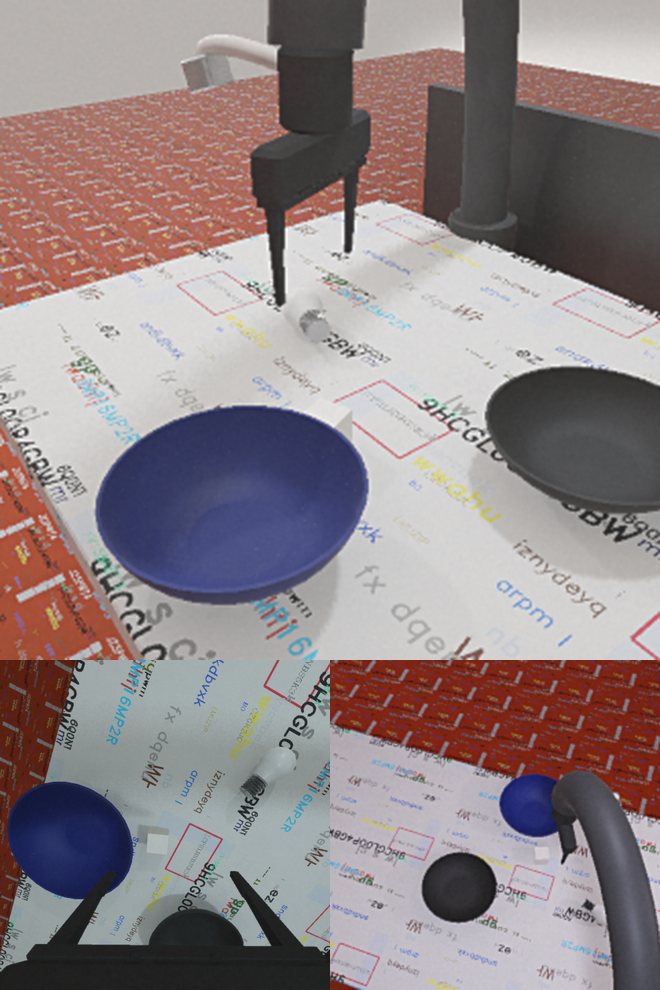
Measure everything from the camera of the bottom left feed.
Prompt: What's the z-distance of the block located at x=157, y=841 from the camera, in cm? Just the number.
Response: 25.8

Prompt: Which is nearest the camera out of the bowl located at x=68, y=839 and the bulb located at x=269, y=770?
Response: bulb

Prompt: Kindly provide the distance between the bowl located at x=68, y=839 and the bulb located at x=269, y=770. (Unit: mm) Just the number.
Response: 327

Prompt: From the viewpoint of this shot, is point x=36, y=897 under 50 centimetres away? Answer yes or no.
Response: yes

